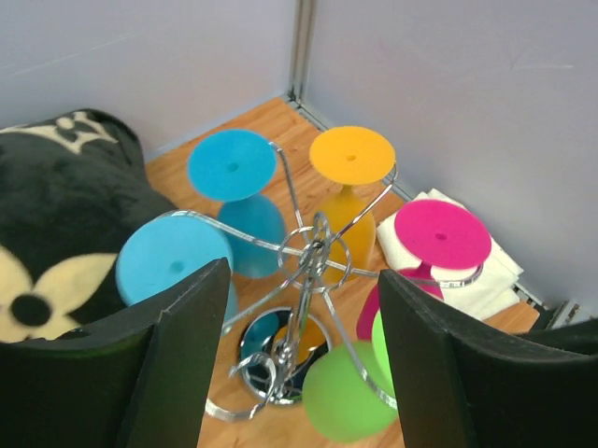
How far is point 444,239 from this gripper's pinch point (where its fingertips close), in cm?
17.6

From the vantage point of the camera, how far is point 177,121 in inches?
28.41

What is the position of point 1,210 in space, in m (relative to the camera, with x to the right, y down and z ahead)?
(-0.299, -0.017, 0.355)

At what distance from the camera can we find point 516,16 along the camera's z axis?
1.578 ft

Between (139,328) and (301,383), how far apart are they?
48.6 centimetres

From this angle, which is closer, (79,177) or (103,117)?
(79,177)

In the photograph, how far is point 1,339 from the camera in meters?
0.337

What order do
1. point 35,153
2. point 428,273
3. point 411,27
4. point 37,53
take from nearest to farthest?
point 428,273
point 35,153
point 37,53
point 411,27

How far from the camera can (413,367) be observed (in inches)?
3.94

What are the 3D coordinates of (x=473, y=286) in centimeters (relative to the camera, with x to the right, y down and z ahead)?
(29.0, 10.1, 62.6)

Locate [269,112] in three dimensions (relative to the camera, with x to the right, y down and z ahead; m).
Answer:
(-0.081, -0.263, 0.834)

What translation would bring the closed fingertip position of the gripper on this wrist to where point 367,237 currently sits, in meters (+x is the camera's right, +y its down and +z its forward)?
(0.067, -0.008, 0.239)

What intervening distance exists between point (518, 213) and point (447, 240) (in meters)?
0.446

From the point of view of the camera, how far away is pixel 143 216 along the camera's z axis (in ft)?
1.363

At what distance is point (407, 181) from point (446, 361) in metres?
0.757

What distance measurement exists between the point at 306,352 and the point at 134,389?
497 millimetres

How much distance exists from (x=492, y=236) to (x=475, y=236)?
1.595ft

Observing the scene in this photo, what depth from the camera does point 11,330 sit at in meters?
0.340

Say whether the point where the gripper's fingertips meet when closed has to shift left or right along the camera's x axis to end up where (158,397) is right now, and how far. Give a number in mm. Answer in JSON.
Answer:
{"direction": "left", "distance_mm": 32}

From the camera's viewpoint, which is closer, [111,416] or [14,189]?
[111,416]

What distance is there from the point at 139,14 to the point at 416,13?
42.6 cm

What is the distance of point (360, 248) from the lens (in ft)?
1.281

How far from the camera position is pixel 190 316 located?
0.101 m

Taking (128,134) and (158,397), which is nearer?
(158,397)

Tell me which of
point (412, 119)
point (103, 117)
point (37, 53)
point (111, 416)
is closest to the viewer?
point (111, 416)

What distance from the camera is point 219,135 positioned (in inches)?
12.86

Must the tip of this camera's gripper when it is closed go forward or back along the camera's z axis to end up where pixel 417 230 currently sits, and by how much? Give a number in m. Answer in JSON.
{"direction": "forward", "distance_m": 0.140}
